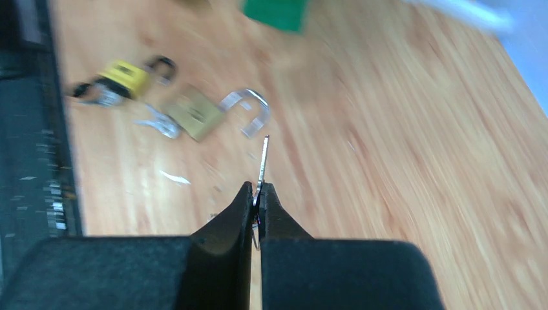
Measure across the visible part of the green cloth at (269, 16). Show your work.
Real size ≈ 5.9 cm
Edges: (246, 16), (304, 16)
Apparent size = 304 - 246 = 58 px
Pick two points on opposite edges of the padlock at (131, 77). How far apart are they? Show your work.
Real size ≈ 12.9 cm
Edges: (80, 99), (171, 60)
Apparent size = sqrt((171 - 80)^2 + (99 - 60)^2) = 99 px
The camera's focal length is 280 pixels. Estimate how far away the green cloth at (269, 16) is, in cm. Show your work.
Distance from the camera = focal length * real size / apparent size = 280 * 5.9 / 58 = 28.5 cm
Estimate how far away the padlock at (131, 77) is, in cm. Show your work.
Distance from the camera = focal length * real size / apparent size = 280 * 12.9 / 99 = 36.5 cm
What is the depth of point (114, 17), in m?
0.405
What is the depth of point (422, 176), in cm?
39.5
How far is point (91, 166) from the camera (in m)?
0.339
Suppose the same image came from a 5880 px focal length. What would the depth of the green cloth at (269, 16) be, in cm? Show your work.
Distance from the camera = focal length * real size / apparent size = 5880 * 5.9 / 58 = 598.1 cm
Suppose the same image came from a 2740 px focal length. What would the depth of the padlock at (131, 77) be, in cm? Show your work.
Distance from the camera = focal length * real size / apparent size = 2740 * 12.9 / 99 = 357.0 cm
